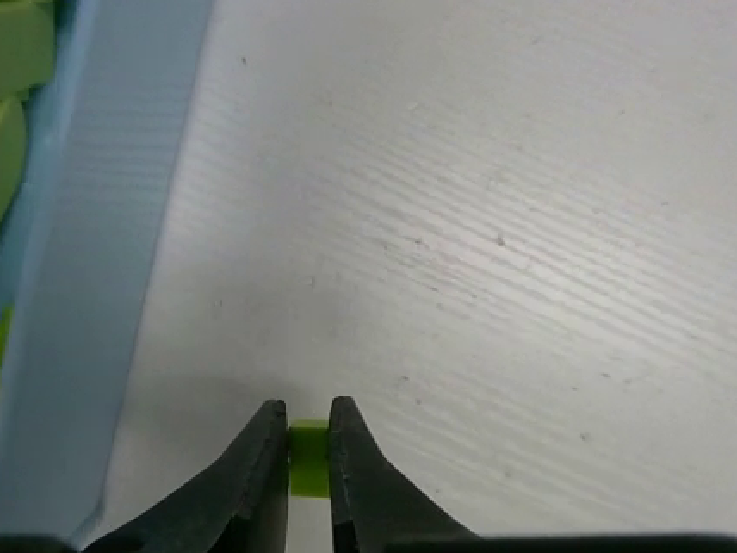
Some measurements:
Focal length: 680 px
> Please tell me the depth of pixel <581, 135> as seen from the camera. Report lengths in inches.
7.1in.
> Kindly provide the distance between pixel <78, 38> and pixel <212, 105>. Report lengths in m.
Around 0.073m.
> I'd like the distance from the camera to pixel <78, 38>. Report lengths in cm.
Pixel <78, 38> sits about 10.4cm away.
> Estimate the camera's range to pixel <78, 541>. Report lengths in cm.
15.9cm.
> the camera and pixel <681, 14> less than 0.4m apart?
yes
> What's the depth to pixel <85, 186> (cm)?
Roughly 11.5cm.
